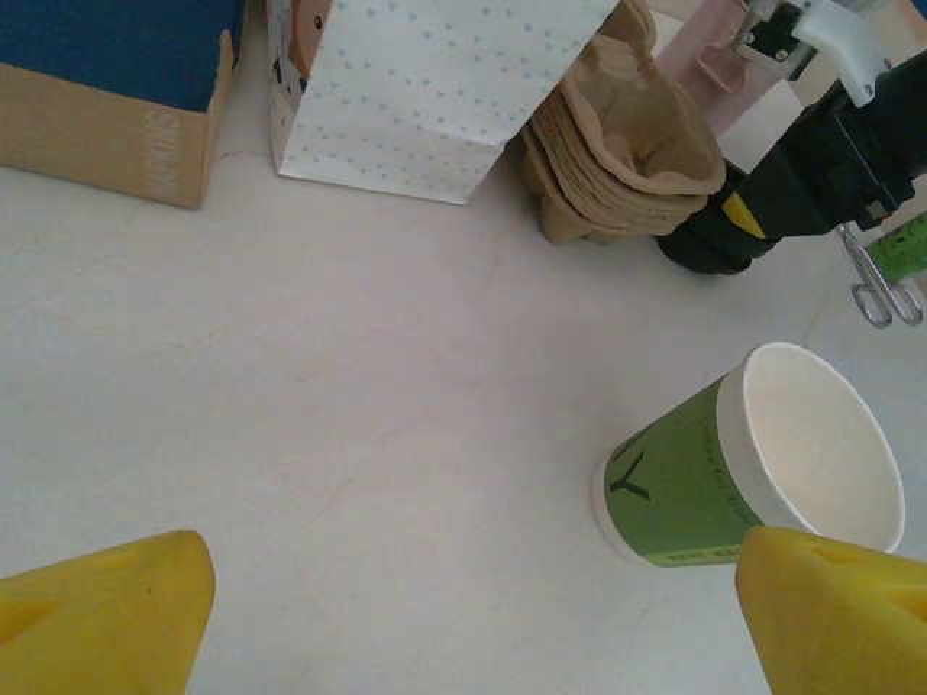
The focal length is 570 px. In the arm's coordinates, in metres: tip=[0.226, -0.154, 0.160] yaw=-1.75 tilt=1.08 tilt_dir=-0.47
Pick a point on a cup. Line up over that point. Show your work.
Cup: pixel (777, 445)
Where the gripper would land: (286, 635)
Offset right in the image ≈ 0.178 m
Offset up in the image ≈ 0.071 m
Image right, in the arm's axes = (cos(yaw), sin(yaw)) = (cos(-1.75), sin(-1.75)) = (-0.178, -0.984)
Image up, in the arm's axes = (-sin(yaw), cos(yaw)) = (0.984, -0.178)
Move = offset right · image right + offset up · image up = 0.178 · (-0.178, -0.984) + 0.071 · (0.984, -0.178) = (0.038, -0.188) m
Target = tip + move = (0.226, -0.154) + (0.038, -0.188) = (0.264, -0.342) m
Distance to move = √(0.038² + (-0.188)²) = 0.192 m
Already lined up (within 0.02 m)? 0.192 ≥ 0.02, so no
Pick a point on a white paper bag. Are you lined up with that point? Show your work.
White paper bag: pixel (413, 93)
Where the gripper would land: (286, 635)
Offset right in the image ≈ 0.008 m
Offset up in the image ≈ 0.222 m
Image right, in the arm's axes = (cos(yaw), sin(yaw)) = (cos(-1.75), sin(-1.75)) = (-0.178, -0.984)
Image up, in the arm's axes = (-sin(yaw), cos(yaw)) = (0.984, -0.178)
Move = offset right · image right + offset up · image up = 0.008 · (-0.178, -0.984) + 0.222 · (0.984, -0.178) = (0.217, -0.047) m
Target = tip + move = (0.226, -0.154) + (0.217, -0.047) = (0.443, -0.201) m
Distance to move = √(0.217² + (-0.047)²) = 0.222 m
Lined up (within 0.02 m)? 0.222 ≥ 0.02, so no
